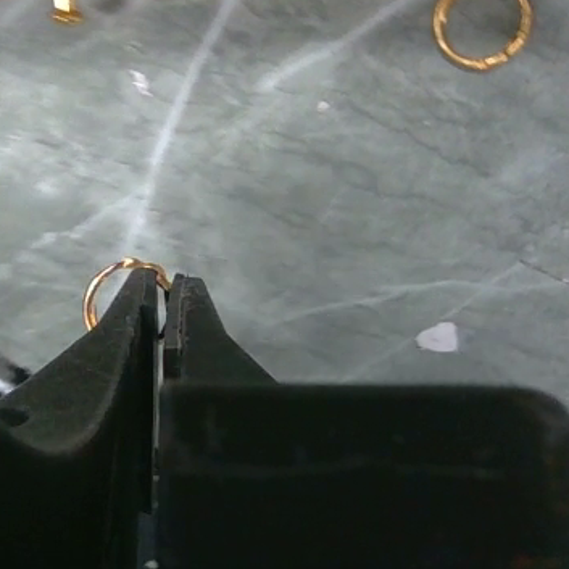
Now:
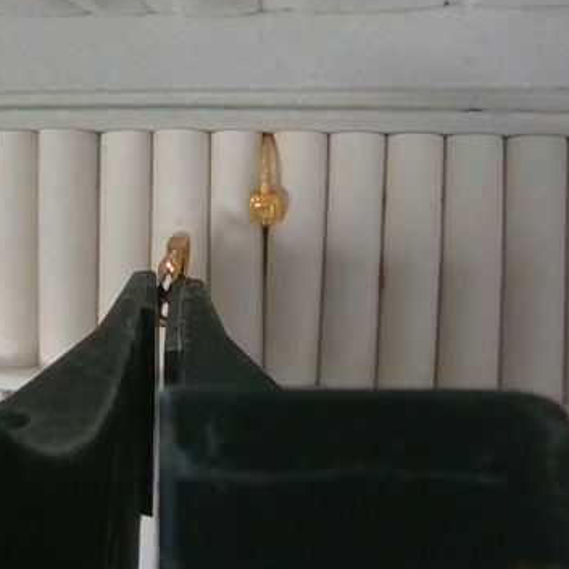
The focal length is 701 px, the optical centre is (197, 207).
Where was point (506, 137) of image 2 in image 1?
out of view
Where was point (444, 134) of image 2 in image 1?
out of view
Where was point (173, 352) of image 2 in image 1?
on the gripper
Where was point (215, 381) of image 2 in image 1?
on the gripper
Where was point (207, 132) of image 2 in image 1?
out of view
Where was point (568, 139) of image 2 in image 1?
out of view
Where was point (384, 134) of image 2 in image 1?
out of view
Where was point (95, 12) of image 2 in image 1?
out of view
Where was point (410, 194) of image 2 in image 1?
out of view
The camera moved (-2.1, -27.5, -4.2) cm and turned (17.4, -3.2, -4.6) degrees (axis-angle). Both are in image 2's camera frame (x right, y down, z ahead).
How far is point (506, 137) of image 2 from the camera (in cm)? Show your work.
Same point in image 1: out of view, so can't triangulate
Estimated depth ~ 15.6 cm
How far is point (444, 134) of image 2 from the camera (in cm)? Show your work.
Same point in image 1: out of view, so can't triangulate
Estimated depth ~ 15.8 cm
